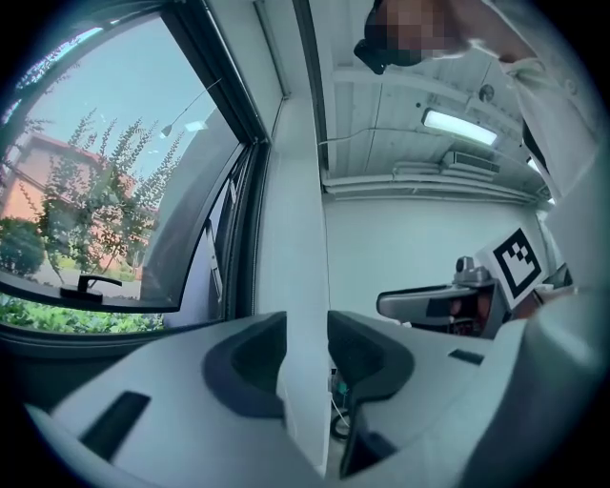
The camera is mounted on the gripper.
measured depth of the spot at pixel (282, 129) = 26.8 inches
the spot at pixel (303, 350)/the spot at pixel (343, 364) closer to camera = the spot at pixel (343, 364)
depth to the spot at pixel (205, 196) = 19.1 inches
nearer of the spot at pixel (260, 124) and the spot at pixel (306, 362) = the spot at pixel (306, 362)
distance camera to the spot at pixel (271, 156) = 24.3 inches
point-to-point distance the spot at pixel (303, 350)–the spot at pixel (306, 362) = 1.6 inches
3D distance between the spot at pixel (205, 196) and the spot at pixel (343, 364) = 25.3 inches
